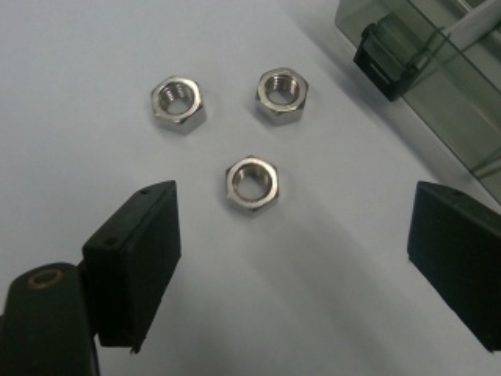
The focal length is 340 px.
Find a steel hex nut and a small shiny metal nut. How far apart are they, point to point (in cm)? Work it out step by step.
Steel hex nut: at (249, 168), depth ≈ 13.9 cm
Small shiny metal nut: at (179, 110), depth ≈ 15.3 cm
Offset across the image ≈ 4.2 cm
Depth offset = 15.3 - 13.9 = 1.4 cm
Distance = √(offset across the image² + depth offset²) = √(4.2² + 1.4²) = 4.4 cm
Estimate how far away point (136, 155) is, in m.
0.15
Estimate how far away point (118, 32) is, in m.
0.16
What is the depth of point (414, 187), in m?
0.15
